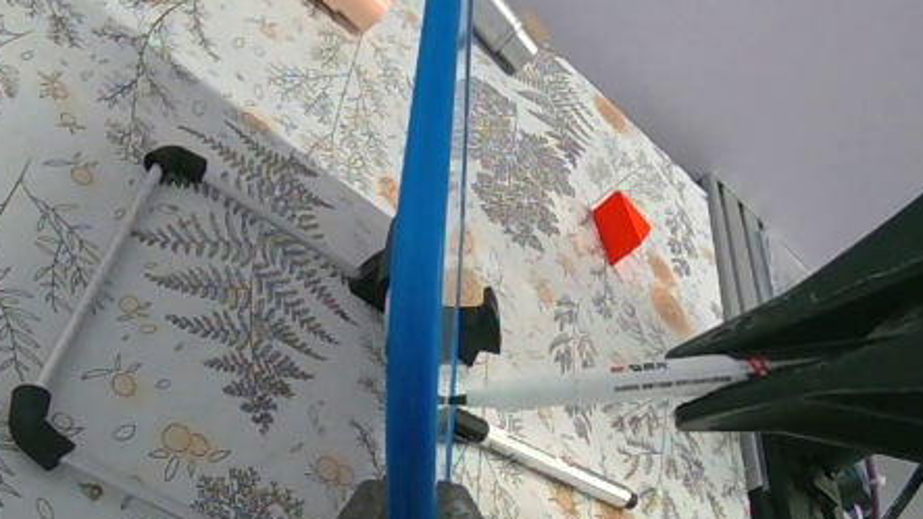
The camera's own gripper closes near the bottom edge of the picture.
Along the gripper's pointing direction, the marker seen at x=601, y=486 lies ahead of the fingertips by 0.16m.
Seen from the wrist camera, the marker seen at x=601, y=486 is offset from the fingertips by 0.09m right.
